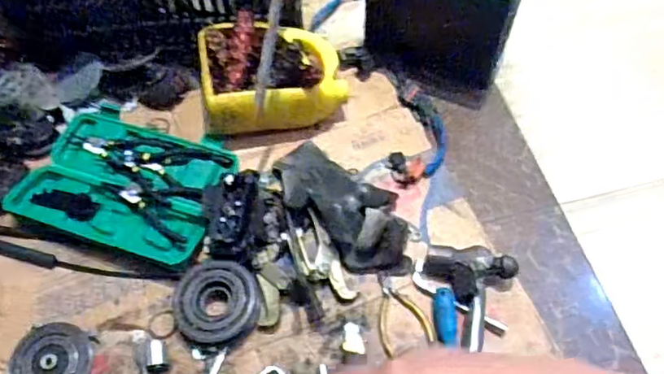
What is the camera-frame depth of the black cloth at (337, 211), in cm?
83.9
